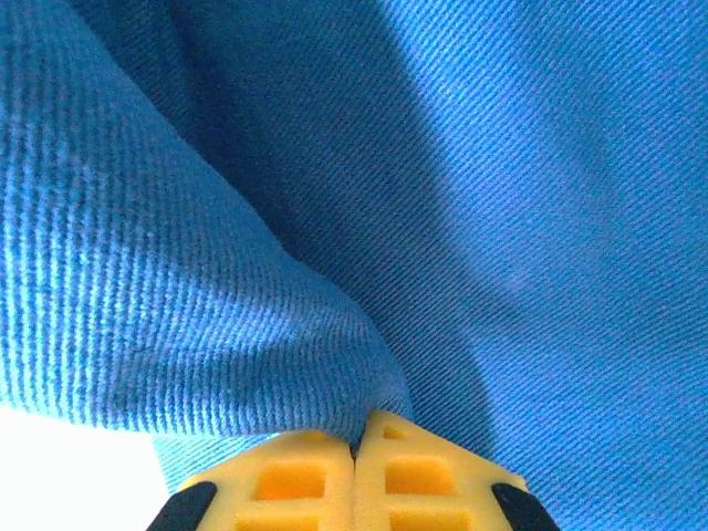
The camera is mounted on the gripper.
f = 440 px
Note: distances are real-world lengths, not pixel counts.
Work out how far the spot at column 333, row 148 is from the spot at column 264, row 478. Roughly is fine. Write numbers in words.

three inches

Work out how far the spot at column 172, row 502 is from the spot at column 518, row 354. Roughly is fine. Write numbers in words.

three inches

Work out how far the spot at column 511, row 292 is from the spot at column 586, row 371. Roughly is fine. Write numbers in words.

one inch

